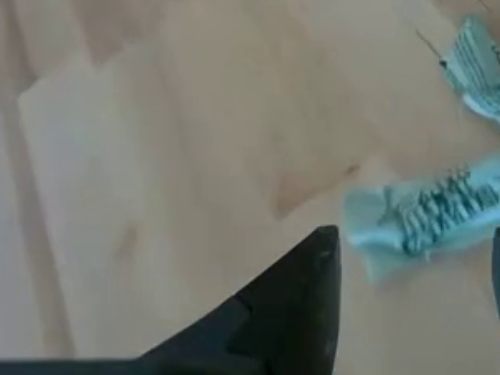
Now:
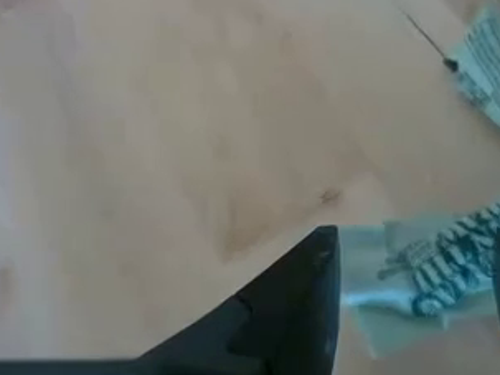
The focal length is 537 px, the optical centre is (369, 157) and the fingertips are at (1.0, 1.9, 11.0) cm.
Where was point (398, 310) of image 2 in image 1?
[392, 248]
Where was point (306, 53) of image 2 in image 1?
[337, 63]
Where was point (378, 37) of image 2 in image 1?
[392, 46]
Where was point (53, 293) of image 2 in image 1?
[164, 243]
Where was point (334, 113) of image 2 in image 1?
[356, 107]
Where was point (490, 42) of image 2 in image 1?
[471, 45]
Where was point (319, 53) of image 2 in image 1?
[347, 62]
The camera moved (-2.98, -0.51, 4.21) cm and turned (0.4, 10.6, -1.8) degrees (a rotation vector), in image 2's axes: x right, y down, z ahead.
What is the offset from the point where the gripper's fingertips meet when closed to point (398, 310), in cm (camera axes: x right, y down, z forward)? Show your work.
In image 1: (392, 248)
Lens distortion: small
Corrected for the turn = (392, 248) rotated by (-0.4, -10.6, 1.8) degrees = (289, 252)
Parallax in x = 289 - 398 = -109 px
Pixels from centre = 289 - 369 = -80 px
Depth = (focal length * move right - pixels from centre * move ahead) / parallax = (537 * (-2.98) - (-80) * 4.21) / (-109) = (-1600.26 - (-336.8)) / (-109) = -1263.46 / (-109) = 11.6 cm
Right of the camera = (x - centre x) * depth / focal length = (398 - 369) * 11.6 / 537 = 0.6 cm
Down from the camera = (y - centre y) * depth / focal length = (310 - 157) * 11.6 / 537 = 3.3 cm
From the fingertips = (right, down, depth) - fingertips = (0.6, 3.3, 11.6) - (1.0, 1.9, 11.0) = (-0.4, 1.4, 0.6) cm
Between the fingers? maybe
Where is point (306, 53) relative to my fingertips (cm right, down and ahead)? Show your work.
In image 1: (337, 63)
Lens distortion: small
Corrected for the turn = (337, 63) rotated by (-0.4, -10.6, 1.8) degrees = (238, 62)
Parallax in x = 238 - 306 = -68 px
Pixels from centre = 238 - 369 = -131 px
Depth = (focal length * move right - pixels from centre * move ahead) / parallax = (537 * (-2.98) - (-131) * 4.21) / (-68) = (-1600.26 - (-551.51)) / (-68) = -1048.75 / (-68) = 15.4 cm
Right of the camera = (x - centre x) * depth / focal length = (306 - 369) * 15.4 / 537 = -1.8 cm
Down from the camera = (y - centre y) * depth / focal length = (53 - 157) * 15.4 / 537 = -3.0 cm
From the fingertips = (right, down, depth) - fingertips = (-1.8, -3.0, 15.4) - (1.0, 1.9, 11.0) = (-2.8, -4.9, 4.4) cm
Between the fingers? no
